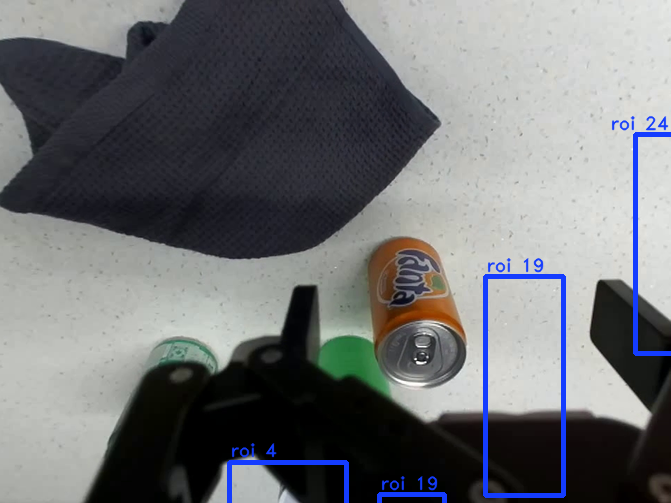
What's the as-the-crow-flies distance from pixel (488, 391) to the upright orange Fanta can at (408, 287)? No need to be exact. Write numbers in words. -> Nineteen centimetres.
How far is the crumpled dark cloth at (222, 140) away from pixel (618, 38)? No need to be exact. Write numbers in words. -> Twenty-five centimetres.
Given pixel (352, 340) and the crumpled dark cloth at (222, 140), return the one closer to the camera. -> The crumpled dark cloth at (222, 140).
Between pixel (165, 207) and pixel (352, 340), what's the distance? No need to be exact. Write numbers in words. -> Nineteen centimetres.
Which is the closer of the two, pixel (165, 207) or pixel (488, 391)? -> Pixel (165, 207).
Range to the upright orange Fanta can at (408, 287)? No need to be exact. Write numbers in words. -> Thirty-three centimetres.
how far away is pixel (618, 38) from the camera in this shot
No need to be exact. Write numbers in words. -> Thirty-one centimetres.
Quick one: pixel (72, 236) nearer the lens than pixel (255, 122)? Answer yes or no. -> No.
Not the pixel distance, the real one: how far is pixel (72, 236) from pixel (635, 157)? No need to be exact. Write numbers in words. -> Forty-one centimetres.
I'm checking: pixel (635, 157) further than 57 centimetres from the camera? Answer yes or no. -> No.
